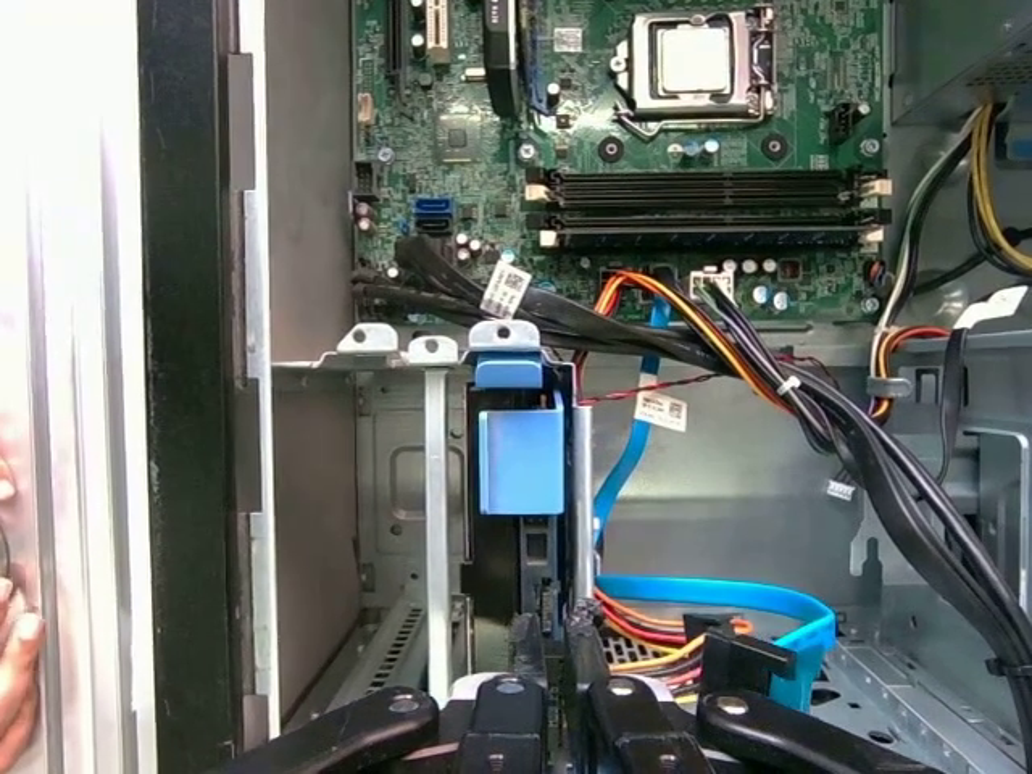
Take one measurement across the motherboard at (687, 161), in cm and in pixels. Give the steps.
Physical span ~ 24.2 cm
Edges: (355, 161), (882, 161)
Span in the image = 882 - 355 = 527 px
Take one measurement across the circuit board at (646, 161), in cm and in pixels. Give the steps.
Physical span ~ 23.9 cm
Edges: (360, 161), (882, 161)
Span in the image = 882 - 360 = 522 px
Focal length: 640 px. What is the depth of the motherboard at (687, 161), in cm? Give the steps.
Depth = focal length * physical span / span in the image = 640 * 24.2 / 527 = 29.4 cm
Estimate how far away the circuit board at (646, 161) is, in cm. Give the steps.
Depth = focal length * physical span / span in the image = 640 * 23.9 / 522 = 29.3 cm
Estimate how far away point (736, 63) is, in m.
0.287
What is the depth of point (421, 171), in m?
0.296
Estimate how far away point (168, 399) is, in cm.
14.4
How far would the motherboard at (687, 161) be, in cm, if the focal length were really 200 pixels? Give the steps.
Depth = focal length * physical span / span in the image = 200 * 24.2 / 527 = 9.2 cm
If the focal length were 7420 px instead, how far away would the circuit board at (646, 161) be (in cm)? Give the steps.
Depth = focal length * physical span / span in the image = 7420 * 23.9 / 522 = 339.7 cm
